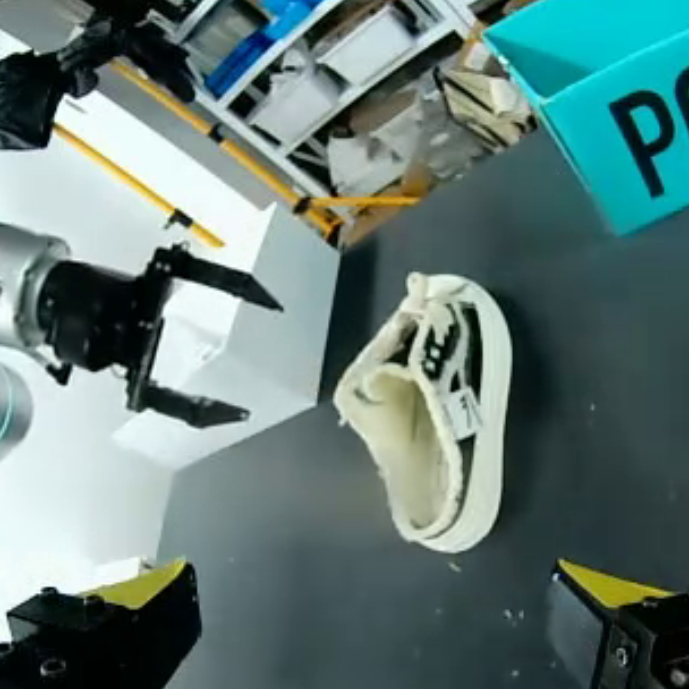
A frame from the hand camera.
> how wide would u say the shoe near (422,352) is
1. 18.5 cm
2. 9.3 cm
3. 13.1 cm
3
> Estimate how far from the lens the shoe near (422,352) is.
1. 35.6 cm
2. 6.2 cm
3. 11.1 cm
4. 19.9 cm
1
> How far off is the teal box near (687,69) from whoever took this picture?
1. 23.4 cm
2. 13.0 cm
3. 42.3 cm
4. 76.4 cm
1
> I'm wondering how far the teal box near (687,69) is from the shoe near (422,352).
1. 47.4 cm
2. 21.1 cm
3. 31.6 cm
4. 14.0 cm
3
